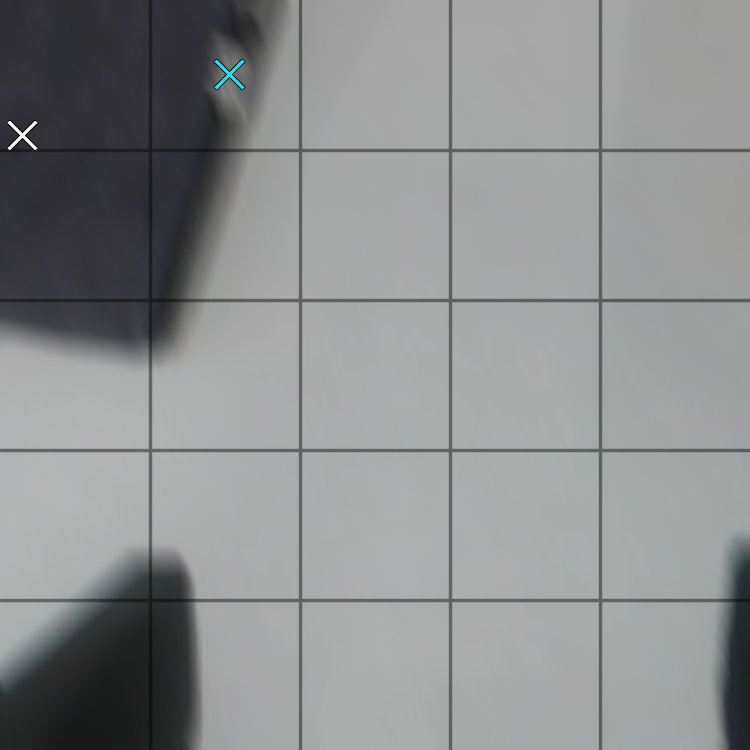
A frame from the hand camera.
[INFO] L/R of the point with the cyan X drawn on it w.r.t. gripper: Left
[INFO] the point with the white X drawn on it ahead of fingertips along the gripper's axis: 38 centimeters
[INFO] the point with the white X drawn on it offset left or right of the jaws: Left 17 centimeters
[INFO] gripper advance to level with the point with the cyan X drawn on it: 37 centimeters
